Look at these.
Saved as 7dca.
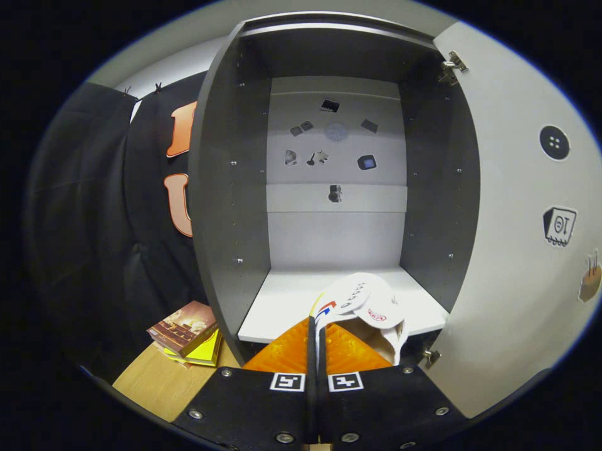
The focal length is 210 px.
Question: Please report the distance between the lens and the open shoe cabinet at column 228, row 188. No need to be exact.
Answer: About 0.26 metres

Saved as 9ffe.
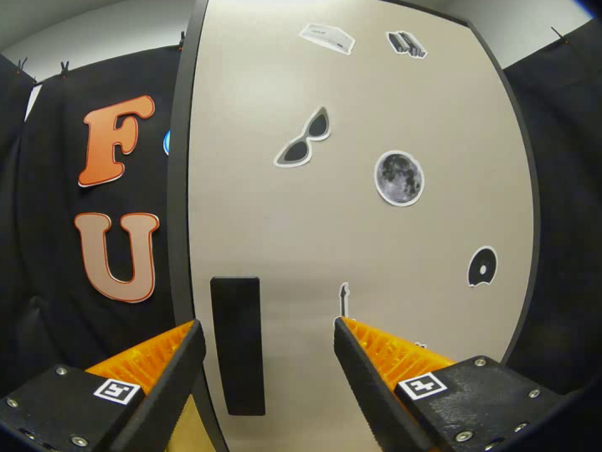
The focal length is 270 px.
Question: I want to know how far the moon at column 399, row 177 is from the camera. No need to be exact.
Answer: About 0.20 metres

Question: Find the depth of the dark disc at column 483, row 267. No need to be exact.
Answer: About 0.22 metres

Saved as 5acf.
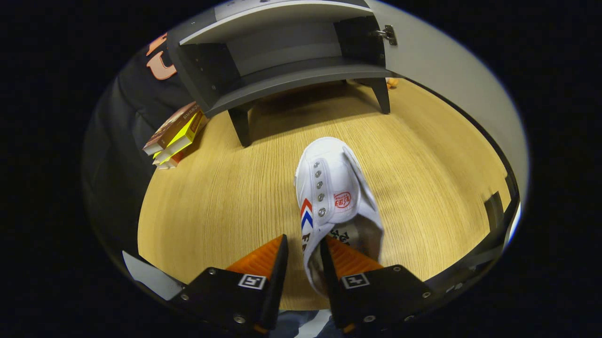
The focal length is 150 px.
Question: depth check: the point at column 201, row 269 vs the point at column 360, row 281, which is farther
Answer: The point at column 201, row 269

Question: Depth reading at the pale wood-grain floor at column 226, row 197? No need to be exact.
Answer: About 0.24 metres

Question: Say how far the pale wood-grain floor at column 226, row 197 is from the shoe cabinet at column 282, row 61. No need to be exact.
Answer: About 0.47 metres

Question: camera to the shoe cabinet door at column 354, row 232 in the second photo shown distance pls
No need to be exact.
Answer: About 0.20 metres

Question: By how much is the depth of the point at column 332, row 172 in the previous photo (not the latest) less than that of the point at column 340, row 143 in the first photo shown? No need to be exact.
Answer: 0.26 metres

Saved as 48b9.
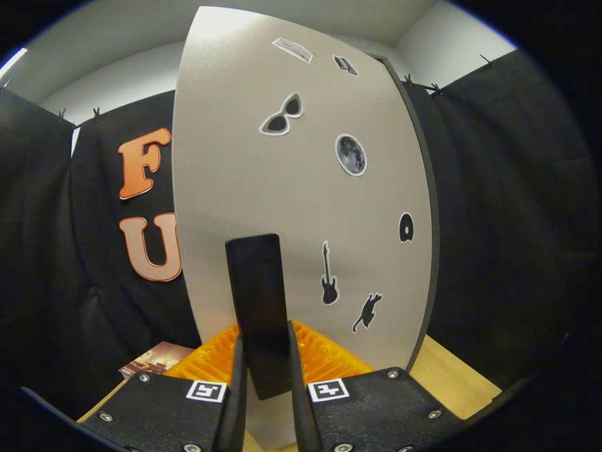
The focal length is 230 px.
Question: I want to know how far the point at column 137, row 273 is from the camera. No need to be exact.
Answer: About 0.71 metres

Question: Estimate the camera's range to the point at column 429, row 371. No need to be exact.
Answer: About 0.50 metres

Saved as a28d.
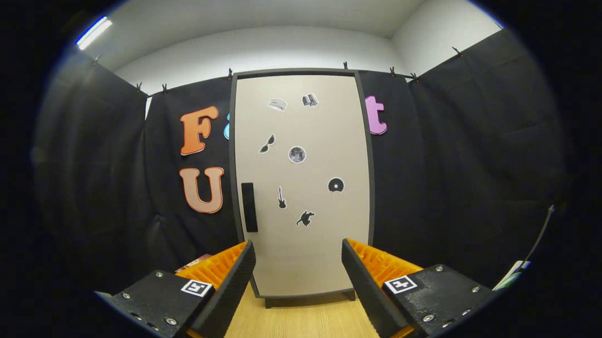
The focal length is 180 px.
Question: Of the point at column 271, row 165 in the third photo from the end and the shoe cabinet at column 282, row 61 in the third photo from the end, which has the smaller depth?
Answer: The point at column 271, row 165 in the third photo from the end

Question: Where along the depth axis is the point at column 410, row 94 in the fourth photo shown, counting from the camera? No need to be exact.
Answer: About 0.83 metres

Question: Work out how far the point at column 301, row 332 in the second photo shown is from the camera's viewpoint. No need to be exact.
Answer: About 0.20 metres

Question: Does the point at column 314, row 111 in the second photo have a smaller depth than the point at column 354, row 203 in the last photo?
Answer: Yes

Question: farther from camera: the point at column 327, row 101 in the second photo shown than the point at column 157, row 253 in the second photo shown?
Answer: No

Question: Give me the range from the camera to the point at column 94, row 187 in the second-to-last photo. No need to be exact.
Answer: About 0.67 metres

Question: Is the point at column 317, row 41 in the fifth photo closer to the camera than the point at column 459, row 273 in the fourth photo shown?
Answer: No

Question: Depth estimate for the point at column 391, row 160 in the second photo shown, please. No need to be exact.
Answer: About 0.20 metres

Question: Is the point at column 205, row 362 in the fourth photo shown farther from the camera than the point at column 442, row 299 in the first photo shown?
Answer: No

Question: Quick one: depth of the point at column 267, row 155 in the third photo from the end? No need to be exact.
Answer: About 0.28 metres

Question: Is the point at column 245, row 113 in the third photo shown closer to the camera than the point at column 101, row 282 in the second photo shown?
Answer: Yes

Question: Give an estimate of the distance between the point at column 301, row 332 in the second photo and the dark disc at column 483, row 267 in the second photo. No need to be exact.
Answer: About 0.18 metres

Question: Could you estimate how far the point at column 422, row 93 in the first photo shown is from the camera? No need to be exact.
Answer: About 0.29 metres

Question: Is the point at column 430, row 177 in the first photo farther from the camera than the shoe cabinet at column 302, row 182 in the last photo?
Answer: No

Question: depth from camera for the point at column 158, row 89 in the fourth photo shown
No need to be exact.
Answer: About 0.73 metres

